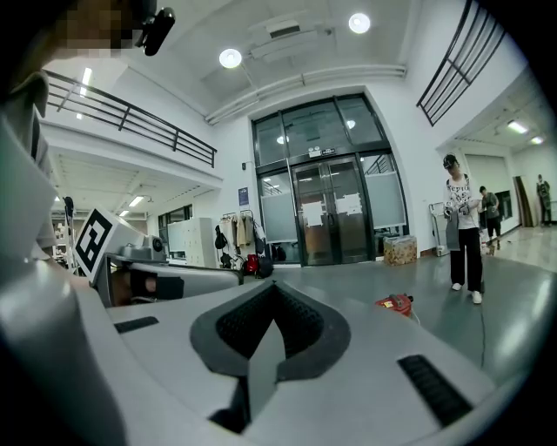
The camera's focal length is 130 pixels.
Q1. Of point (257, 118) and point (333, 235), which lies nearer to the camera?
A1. Point (333, 235) is the nearer one.

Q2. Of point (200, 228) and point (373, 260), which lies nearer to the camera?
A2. Point (373, 260) is the nearer one.

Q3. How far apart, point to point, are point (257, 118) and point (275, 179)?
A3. Somewhere around 2.29 meters.

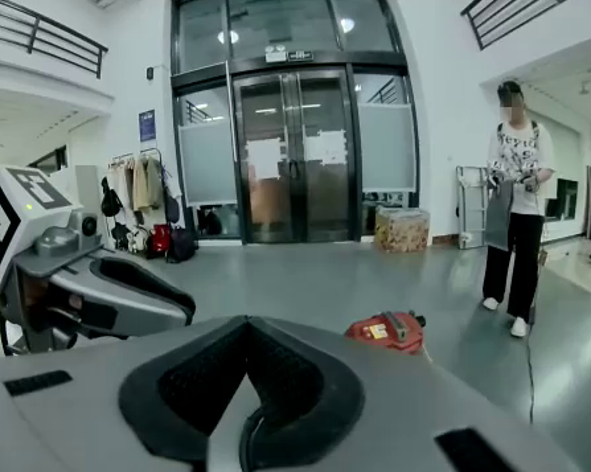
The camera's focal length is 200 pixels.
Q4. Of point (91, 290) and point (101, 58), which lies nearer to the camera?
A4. Point (91, 290) is the nearer one.

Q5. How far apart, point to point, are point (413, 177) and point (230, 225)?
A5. Somewhere around 2.90 meters.

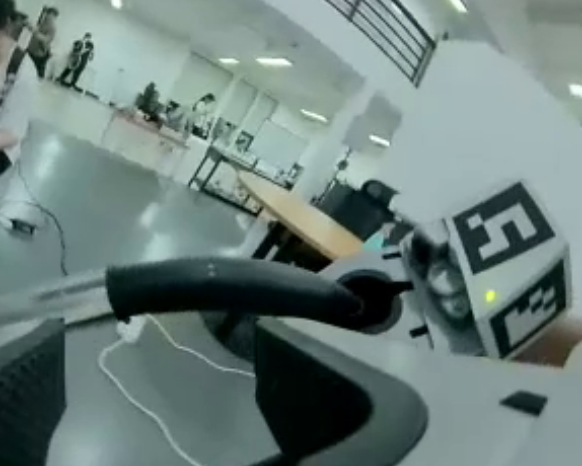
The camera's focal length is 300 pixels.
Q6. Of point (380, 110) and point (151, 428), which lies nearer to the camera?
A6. Point (151, 428) is the nearer one.

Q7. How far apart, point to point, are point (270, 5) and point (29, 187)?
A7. Somewhere around 3.25 meters.

